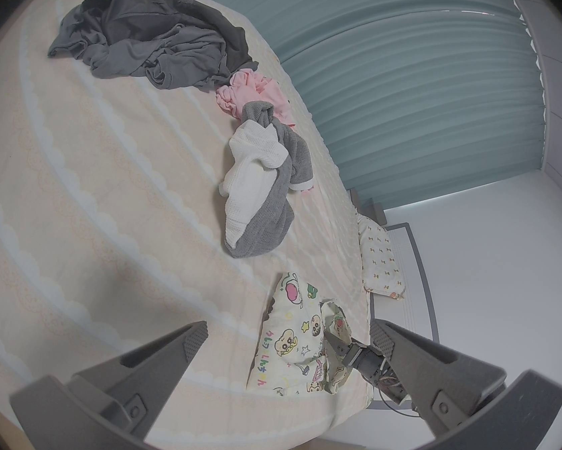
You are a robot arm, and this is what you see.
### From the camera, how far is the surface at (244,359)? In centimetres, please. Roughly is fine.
about 20cm

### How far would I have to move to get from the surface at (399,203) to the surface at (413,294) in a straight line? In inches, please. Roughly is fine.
about 41in

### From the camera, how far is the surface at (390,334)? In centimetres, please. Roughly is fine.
about 7cm

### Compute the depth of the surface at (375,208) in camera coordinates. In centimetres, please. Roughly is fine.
about 170cm

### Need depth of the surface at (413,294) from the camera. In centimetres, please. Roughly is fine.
about 98cm

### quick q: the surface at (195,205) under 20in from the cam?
yes

